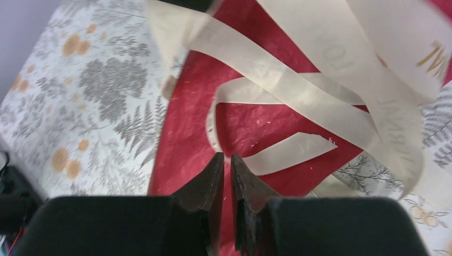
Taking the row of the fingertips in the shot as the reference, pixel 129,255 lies below it.
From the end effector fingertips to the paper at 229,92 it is 2.9 inches.
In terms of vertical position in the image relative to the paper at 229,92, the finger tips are further down.
